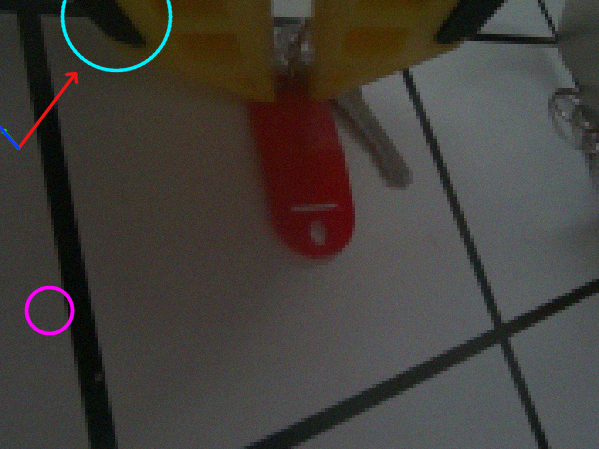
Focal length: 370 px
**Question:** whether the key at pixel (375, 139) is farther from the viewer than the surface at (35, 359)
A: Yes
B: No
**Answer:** A: Yes

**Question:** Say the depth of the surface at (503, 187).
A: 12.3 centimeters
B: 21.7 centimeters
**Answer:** A: 12.3 centimeters

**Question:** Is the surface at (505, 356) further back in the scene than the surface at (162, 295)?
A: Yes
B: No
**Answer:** A: Yes

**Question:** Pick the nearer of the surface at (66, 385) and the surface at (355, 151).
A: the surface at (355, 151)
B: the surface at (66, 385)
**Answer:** B: the surface at (66, 385)

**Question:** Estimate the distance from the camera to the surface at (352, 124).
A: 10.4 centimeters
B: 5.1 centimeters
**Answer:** A: 10.4 centimeters

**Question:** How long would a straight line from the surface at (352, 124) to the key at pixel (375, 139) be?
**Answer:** 0.8 centimeters

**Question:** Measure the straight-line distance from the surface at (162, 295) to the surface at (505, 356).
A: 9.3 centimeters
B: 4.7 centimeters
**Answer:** A: 9.3 centimeters

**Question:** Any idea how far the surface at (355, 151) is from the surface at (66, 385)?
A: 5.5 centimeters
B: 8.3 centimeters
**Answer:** B: 8.3 centimeters

